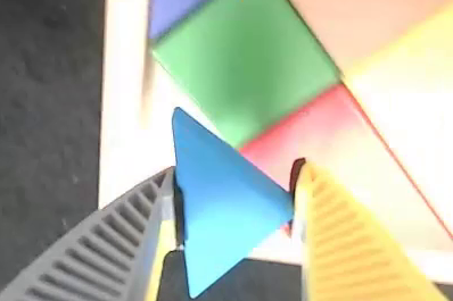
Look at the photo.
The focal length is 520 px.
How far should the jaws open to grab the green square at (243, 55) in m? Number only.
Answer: 0.038
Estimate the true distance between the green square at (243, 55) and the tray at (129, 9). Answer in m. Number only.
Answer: 0.033
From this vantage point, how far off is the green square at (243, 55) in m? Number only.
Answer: 0.142
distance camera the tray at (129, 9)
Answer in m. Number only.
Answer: 0.139
